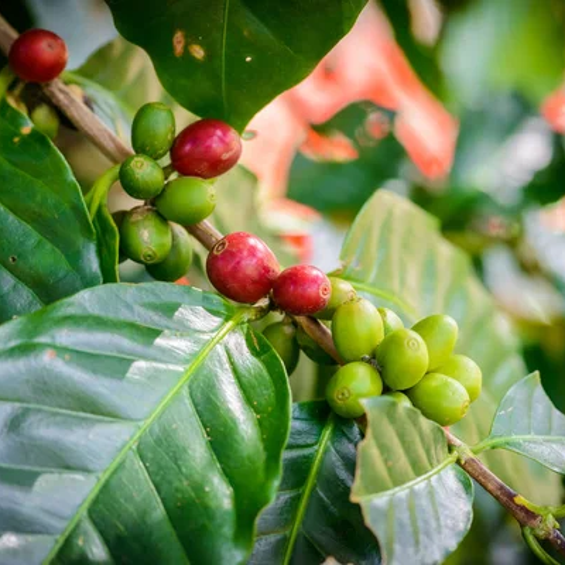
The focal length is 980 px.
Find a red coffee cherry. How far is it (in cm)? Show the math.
Pixel: (242, 267)
Edges: (213, 246), (270, 288)
Span in the image = √((270 − 213)² + (288 − 246)²) = 71 px
Physical span ≈ 1.5 cm
Distance = focal length × physical span / span in the image = 980 × 1.5 / 71 = 20.7 cm
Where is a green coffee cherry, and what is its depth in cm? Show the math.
Pixel: (439, 399)
Edges: (413, 387), (466, 410)
Span in the image = √((466 − 413)² + (410 − 387)²) = 58 px
Physical span ≈ 1.2 cm
Distance = focal length × physical span / span in the image = 980 × 1.2 / 58 = 20.3 cm
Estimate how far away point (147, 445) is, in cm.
18.2
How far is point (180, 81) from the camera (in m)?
0.220
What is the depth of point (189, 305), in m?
0.202
